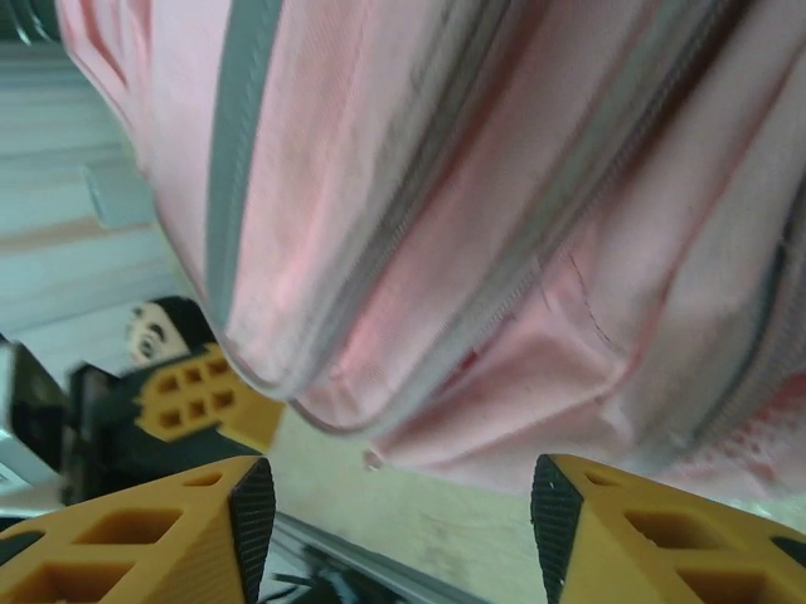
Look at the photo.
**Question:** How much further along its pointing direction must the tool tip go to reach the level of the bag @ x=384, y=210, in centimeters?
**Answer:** The bag @ x=384, y=210 is 4.0 cm ahead.

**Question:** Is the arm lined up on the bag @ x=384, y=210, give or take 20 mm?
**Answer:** No

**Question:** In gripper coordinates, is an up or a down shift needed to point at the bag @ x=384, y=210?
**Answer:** Move up.

